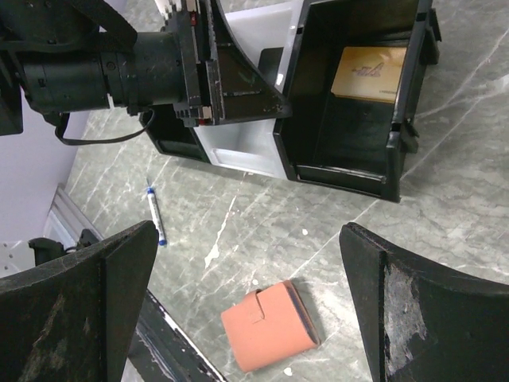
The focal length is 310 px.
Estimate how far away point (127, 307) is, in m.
0.11
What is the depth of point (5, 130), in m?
0.21
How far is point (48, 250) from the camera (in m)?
0.53
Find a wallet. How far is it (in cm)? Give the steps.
Location: (269, 328)
Opposite edges: (255, 291), (281, 360)
Span in pixels = √((281 − 255)² + (360 − 291)²) = 74 px
Physical span ≈ 7.9 cm
Depth = focal length × physical span / span in pixels = 310 × 7.9 / 74 = 33.1 cm
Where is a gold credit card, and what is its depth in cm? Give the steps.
Location: (368, 73)
Opposite edges: (365, 98), (371, 47)
Span in pixels = √((371 − 365)² + (98 − 47)²) = 51 px
Physical span ≈ 5.7 cm
Depth = focal length × physical span / span in pixels = 310 × 5.7 / 51 = 34.6 cm
